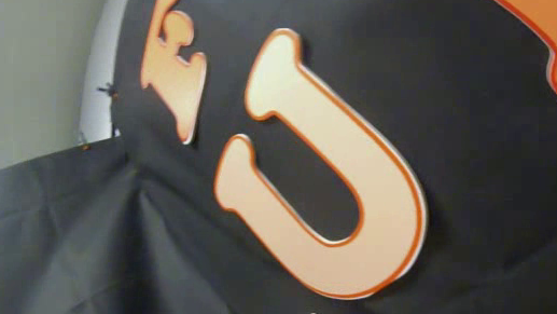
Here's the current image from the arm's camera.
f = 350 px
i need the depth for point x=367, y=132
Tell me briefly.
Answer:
33.0 centimeters or so.
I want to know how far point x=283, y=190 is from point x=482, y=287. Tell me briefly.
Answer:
27.9 centimeters or so.
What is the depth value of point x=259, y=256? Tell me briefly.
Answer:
Close to 54.6 centimeters.
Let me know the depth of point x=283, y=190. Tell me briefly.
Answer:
45.0 centimeters or so.
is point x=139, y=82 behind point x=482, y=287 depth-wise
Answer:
Yes.
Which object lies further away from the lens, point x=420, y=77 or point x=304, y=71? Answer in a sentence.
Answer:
Point x=304, y=71 is the farther one.
